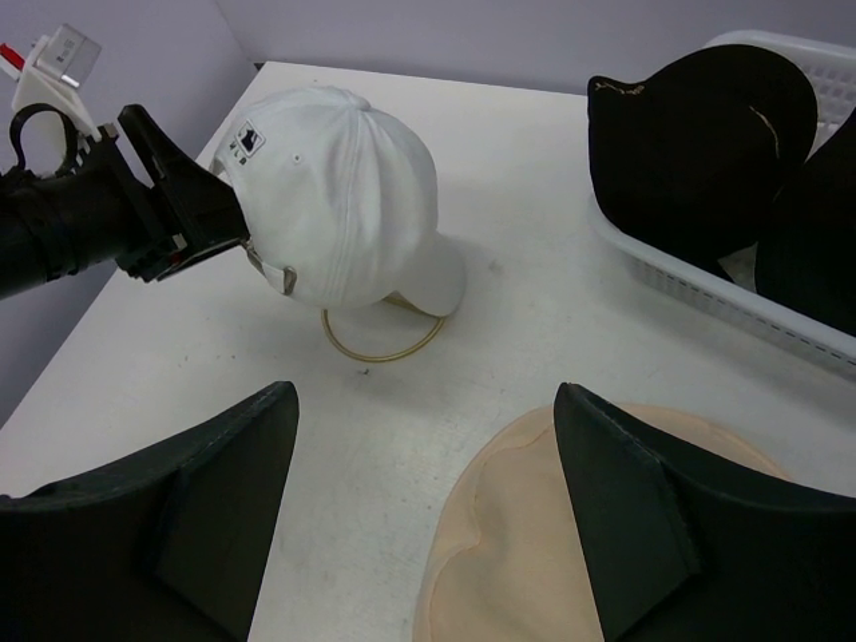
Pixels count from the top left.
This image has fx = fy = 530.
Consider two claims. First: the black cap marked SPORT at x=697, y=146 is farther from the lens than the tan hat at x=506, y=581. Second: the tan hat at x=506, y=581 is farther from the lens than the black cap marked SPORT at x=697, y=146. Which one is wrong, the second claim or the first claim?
the second claim
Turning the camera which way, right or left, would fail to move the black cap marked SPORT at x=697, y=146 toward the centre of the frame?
left
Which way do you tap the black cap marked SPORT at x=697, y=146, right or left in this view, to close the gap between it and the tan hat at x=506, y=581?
left
